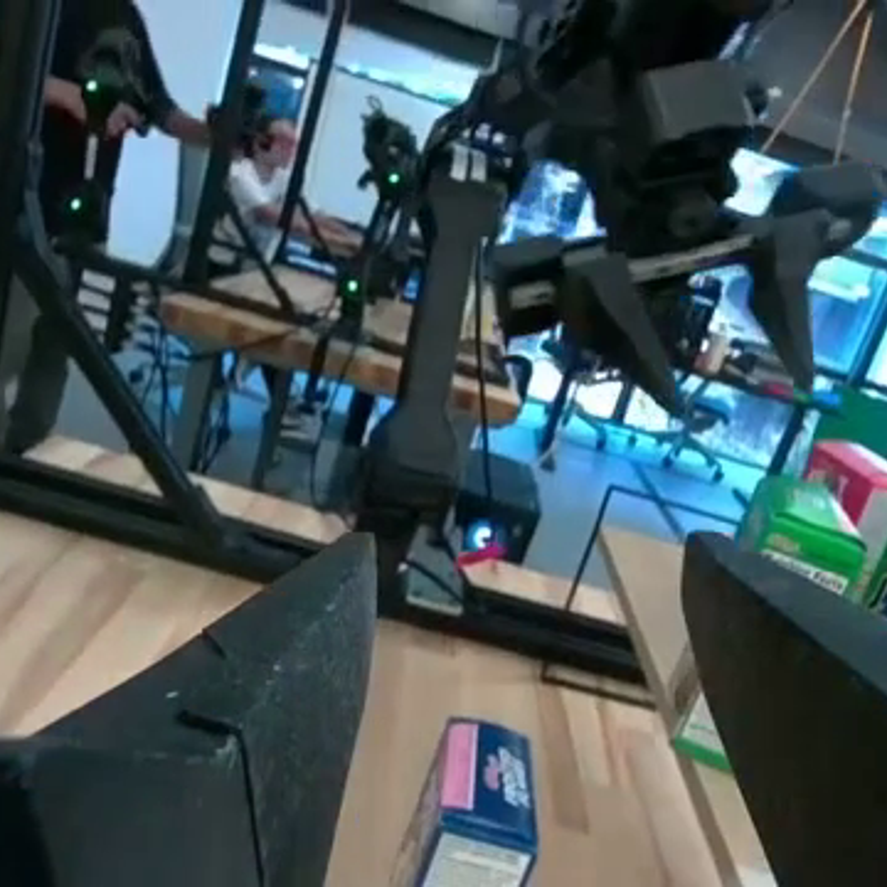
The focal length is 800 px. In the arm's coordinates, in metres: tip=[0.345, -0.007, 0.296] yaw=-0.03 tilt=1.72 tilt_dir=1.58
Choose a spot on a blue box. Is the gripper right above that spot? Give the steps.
Blue box: pixel (484, 801)
Where the gripper would land: below the image
Offset right in the image ~ 0.048 m
Offset up in the image ~ 0.187 m
Image right, in the arm's axes = (cos(yaw), sin(yaw)) = (cos(-0.03), sin(-0.03)) = (1.000, -0.030)
Image up, in the arm's axes = (-sin(yaw), cos(yaw)) = (0.030, 1.000)
Move = offset right * image right + offset up * image up = 0.048 * (1.000, -0.030) + 0.187 * (0.030, 1.000) = (0.054, 0.186) m
Target = tip + move = (0.345, -0.007) + (0.054, 0.186) = (0.399, 0.179) m
Length of the move = sqrt(0.054**2 + 0.186**2) = 0.194 m
Lined up (within 0.02 m)? 0.194 >= 0.02, so no
